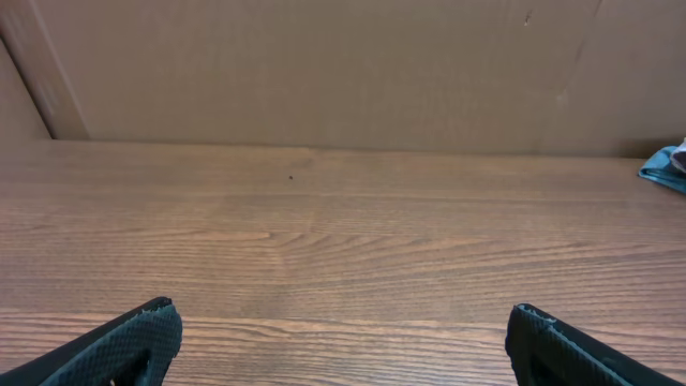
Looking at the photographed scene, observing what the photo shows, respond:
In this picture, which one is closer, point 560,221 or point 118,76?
point 560,221

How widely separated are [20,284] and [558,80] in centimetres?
73.8

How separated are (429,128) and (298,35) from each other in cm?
26.1

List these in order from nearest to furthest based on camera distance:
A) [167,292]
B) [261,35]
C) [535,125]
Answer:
[167,292], [261,35], [535,125]

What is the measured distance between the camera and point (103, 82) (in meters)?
0.56

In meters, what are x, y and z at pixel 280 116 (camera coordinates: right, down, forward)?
(-0.108, -0.132, 0.592)

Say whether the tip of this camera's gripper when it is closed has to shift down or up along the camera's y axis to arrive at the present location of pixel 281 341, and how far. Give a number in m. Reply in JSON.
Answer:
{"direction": "down", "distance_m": 0.085}

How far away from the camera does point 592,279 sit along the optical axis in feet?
1.16

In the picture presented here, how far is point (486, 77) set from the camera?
55.0 cm

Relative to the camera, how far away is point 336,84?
55.7 centimetres

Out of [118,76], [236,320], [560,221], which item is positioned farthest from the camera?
[118,76]

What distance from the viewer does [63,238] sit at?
1.253ft

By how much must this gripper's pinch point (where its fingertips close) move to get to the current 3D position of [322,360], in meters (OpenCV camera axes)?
(-0.016, 0.094, 0.171)

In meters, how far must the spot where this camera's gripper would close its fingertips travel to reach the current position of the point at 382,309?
0.23

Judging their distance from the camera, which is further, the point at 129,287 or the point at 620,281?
the point at 620,281

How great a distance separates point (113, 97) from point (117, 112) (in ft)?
0.09

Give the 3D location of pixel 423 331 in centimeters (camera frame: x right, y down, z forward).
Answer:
(6.7, 11.6, 29.2)

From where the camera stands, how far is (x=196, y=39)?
52.1cm

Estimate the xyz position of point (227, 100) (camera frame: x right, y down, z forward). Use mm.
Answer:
(-193, -156, 577)

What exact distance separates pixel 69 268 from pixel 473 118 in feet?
1.93

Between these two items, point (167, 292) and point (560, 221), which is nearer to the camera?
point (167, 292)

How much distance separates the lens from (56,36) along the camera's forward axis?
1.720 ft

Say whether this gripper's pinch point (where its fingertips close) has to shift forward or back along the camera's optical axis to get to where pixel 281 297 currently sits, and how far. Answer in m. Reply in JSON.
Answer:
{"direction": "forward", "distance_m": 0.224}

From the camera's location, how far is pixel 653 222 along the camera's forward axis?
447 millimetres

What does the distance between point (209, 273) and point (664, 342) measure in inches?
16.04

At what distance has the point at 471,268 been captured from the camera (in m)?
0.36

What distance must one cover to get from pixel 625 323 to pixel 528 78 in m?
0.39
